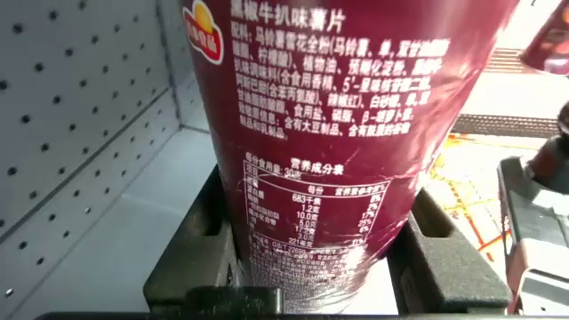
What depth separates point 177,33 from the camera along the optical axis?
360mm

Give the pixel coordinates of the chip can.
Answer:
[321, 133]

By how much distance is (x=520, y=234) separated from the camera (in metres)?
0.443

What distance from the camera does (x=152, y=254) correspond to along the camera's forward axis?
0.242 meters

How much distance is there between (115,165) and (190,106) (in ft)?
0.459

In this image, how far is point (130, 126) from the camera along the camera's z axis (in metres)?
0.303

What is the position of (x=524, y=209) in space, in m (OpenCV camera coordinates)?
(0.391, 0.071, 0.480)

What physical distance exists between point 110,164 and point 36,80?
0.341 feet

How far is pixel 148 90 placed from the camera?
32.3 cm

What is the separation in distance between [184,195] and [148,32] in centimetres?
17.3

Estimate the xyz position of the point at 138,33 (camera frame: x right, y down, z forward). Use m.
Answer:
(-0.144, -0.130, 0.286)

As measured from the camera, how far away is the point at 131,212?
0.266 m

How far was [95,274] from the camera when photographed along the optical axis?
22.4cm

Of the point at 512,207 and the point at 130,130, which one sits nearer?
the point at 130,130

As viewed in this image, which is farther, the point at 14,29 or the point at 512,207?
the point at 512,207

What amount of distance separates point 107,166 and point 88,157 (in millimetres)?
25

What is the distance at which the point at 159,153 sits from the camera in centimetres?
32.5

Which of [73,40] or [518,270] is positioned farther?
[518,270]
